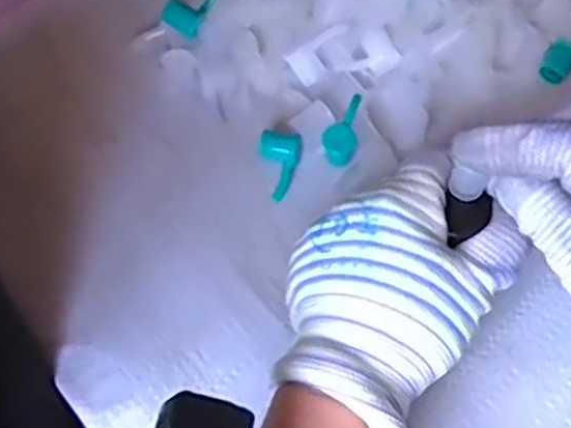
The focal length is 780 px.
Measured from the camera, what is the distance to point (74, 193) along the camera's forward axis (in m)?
0.402

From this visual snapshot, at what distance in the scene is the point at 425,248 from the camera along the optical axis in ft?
1.047

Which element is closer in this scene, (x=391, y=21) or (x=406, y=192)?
(x=406, y=192)

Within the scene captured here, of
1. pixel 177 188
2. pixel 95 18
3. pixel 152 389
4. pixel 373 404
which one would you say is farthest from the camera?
pixel 95 18

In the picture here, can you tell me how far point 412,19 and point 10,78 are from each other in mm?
224

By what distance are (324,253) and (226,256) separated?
7.0 centimetres

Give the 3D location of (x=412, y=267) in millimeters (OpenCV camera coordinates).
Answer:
(52, 22, 316)

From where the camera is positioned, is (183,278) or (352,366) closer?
(352,366)

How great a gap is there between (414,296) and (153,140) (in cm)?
17.5

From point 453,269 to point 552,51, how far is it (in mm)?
171

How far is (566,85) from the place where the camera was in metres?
0.422

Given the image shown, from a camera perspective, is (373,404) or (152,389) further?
(152,389)

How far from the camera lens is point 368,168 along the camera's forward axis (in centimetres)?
40.3

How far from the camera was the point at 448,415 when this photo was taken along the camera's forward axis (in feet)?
1.169

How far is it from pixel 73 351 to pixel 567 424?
23.3 cm

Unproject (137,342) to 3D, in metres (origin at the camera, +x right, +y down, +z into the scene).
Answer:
(-0.071, 0.061, 0.377)

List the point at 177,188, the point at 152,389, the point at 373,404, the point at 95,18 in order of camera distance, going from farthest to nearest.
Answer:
the point at 95,18 > the point at 177,188 > the point at 152,389 > the point at 373,404

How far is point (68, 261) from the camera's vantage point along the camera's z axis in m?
0.388

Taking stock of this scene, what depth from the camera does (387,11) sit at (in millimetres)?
436

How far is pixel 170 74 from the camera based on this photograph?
1.407ft

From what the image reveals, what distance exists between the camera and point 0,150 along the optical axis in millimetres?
404

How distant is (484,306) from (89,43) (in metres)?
0.263

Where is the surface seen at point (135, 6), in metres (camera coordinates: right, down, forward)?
(-0.086, -0.120, 0.450)
